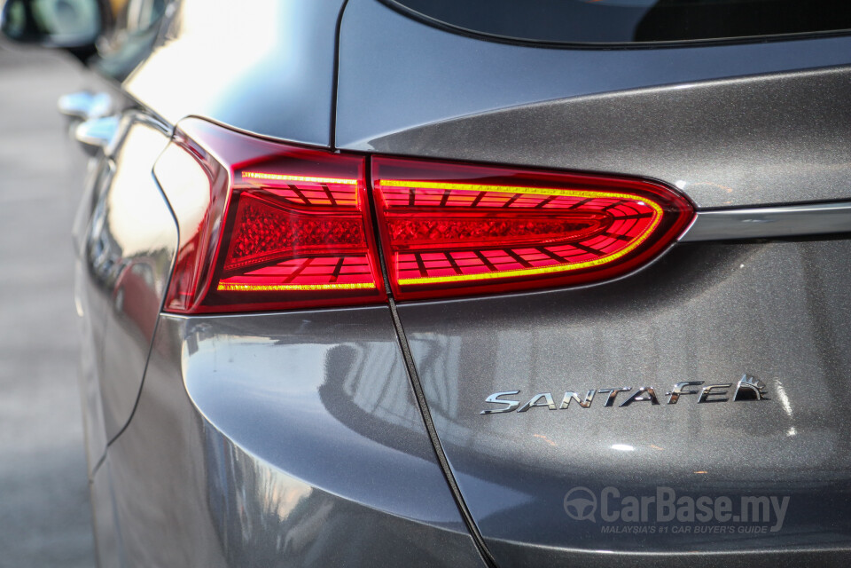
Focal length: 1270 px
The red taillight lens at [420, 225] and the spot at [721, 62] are 1.1 ft apart.
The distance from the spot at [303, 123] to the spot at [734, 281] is 1.5 ft.
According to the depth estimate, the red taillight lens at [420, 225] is 4.3 ft from the camera.
